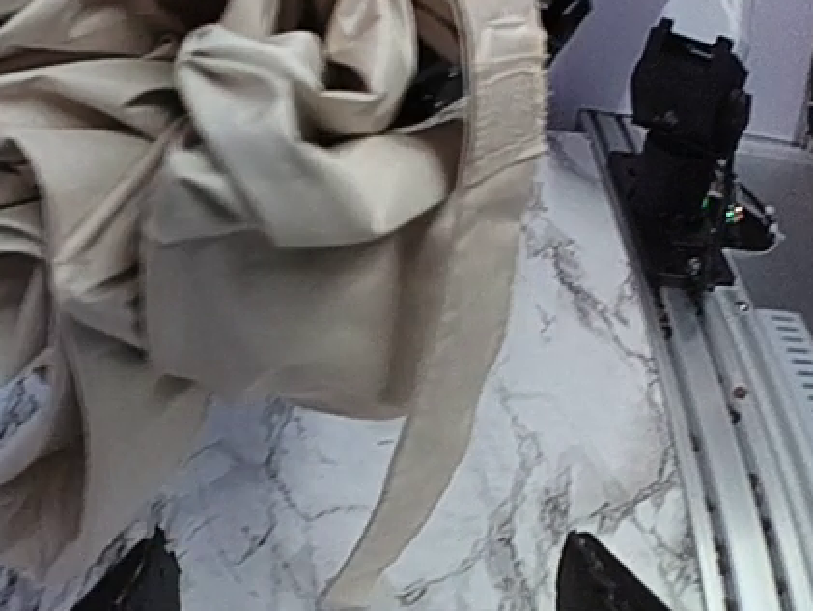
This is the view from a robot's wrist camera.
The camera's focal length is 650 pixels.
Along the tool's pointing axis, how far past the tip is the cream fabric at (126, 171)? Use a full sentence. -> Measured along the approach axis, the fingertips are short of the cream fabric by 0.023 m.
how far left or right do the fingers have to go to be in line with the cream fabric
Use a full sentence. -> The left/right gap between the gripper fingers and the cream fabric measures 0.035 m left.
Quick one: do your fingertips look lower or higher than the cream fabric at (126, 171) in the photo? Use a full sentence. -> In the photo, the fingertips appear lower than the cream fabric at (126, 171).
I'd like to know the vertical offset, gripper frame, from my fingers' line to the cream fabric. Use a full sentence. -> In the gripper frame, the vertical correction needed to align with the cream fabric is 0.058 m up.
